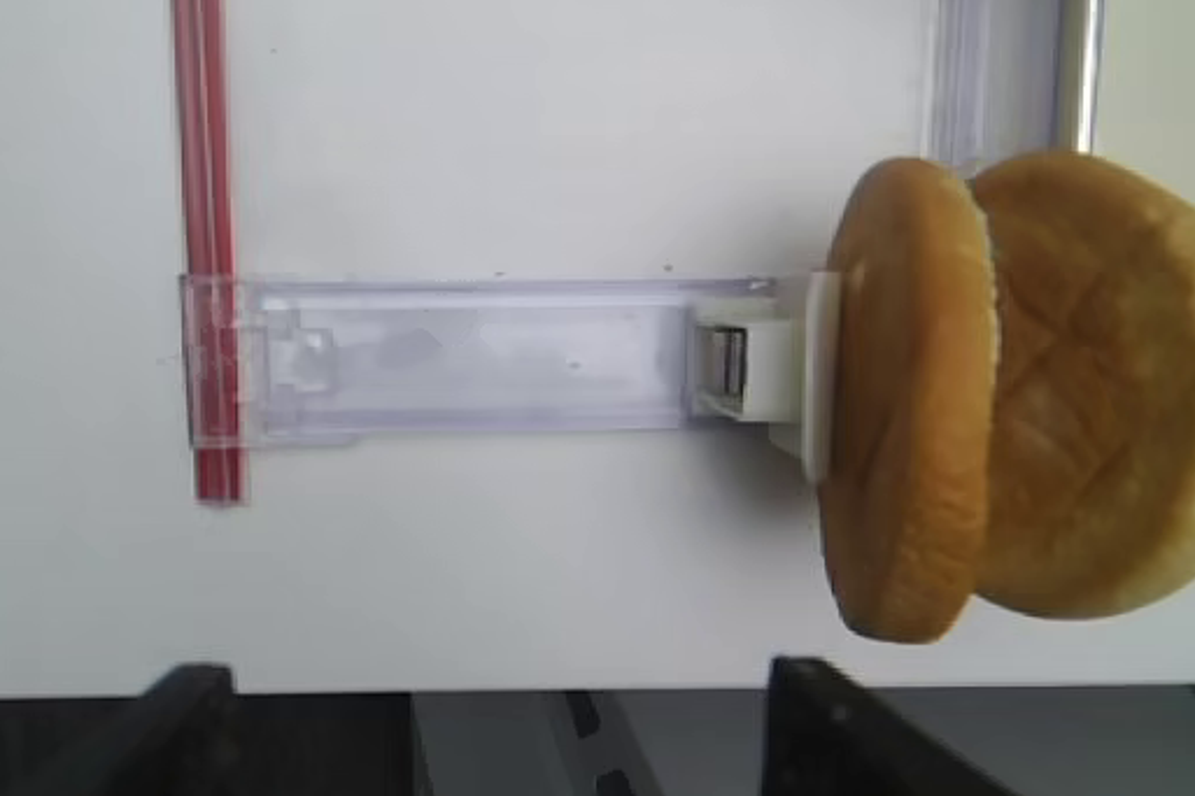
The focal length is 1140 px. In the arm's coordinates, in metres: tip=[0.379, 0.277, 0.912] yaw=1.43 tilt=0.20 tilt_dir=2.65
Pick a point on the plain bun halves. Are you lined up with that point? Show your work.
Plain bun halves: pixel (1019, 427)
Spot straight below the gripper: (449, 478)
Offset right in the image ≈ 0.108 m
Offset up in the image ≈ 0.018 m
Image right, in the arm's axes = (cos(yaw), sin(yaw)) = (cos(1.43), sin(1.43)) = (0.140, 0.990)
Image up, in the arm's axes = (-sin(yaw), cos(yaw)) = (-0.990, 0.140)
Move = offset right · image right + offset up · image up = 0.108 · (0.140, 0.990) + 0.018 · (-0.990, 0.140) = (-0.003, 0.109) m
Target = tip + move = (0.379, 0.277) + (-0.003, 0.109) = (0.376, 0.386) m
Length of the move = √((-0.003)² + 0.109²) = 0.109 m
Lined up (within 0.02 m)? 0.109 ≥ 0.02, so no
